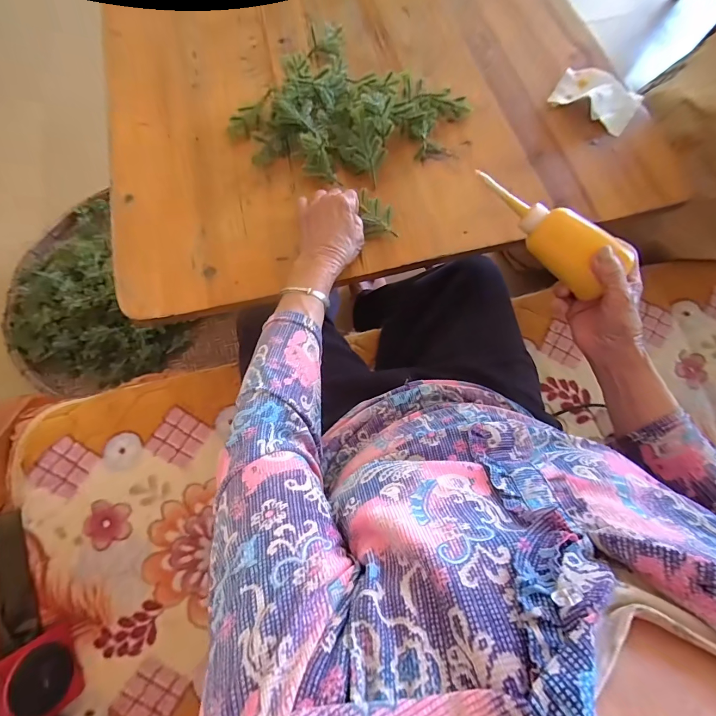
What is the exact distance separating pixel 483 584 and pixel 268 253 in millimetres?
412

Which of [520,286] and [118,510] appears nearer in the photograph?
[118,510]

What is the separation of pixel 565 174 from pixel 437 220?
0.617 feet

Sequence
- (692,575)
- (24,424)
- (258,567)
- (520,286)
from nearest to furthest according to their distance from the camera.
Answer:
1. (692,575)
2. (258,567)
3. (24,424)
4. (520,286)

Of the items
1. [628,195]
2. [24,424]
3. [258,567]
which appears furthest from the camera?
[24,424]

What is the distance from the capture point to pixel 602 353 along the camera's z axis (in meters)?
0.377

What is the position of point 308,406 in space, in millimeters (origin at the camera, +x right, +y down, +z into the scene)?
(-47, 46, 342)

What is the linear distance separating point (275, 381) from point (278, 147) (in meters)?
0.347

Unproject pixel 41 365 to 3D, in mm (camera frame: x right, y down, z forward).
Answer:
(-763, 19, 868)

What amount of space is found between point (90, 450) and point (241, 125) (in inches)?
19.94

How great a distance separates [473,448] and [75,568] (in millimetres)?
562

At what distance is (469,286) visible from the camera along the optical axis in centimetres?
54.0

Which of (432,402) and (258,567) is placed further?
(432,402)

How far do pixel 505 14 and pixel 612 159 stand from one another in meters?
0.309

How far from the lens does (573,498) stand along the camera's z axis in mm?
235

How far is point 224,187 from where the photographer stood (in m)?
0.480

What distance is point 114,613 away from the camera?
491 millimetres

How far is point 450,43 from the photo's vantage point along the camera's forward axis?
0.551m

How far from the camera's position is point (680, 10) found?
1.407m

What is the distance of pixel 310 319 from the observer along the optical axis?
0.361 m

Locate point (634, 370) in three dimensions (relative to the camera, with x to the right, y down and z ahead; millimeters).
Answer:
(277, 13, 361)

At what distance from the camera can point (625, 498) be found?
240 mm

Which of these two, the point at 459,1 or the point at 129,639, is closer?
the point at 129,639
